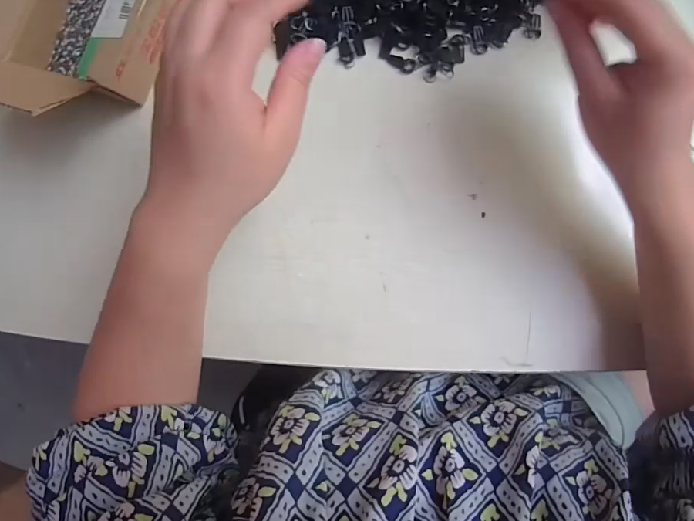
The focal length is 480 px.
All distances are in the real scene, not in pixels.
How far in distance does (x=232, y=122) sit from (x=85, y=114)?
0.250m

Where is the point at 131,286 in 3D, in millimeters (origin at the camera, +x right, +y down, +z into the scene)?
(-119, 14, 244)

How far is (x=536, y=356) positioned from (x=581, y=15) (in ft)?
0.765

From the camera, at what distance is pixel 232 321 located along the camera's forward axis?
1.125 feet

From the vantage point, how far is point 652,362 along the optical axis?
279mm

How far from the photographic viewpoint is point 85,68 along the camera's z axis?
0.244 meters

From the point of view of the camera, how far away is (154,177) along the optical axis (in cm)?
22.5

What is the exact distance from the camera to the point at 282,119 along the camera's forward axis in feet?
0.715

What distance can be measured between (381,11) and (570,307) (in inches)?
9.98

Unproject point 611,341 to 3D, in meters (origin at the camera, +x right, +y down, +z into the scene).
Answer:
(0.197, 0.060, 0.312)

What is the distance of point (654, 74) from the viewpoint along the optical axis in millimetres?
168

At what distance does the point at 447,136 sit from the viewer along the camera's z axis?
32.3cm

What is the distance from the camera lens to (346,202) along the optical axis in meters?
0.334

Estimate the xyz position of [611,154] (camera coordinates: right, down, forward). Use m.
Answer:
(0.131, -0.054, 0.206)

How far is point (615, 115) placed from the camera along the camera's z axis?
0.190 m
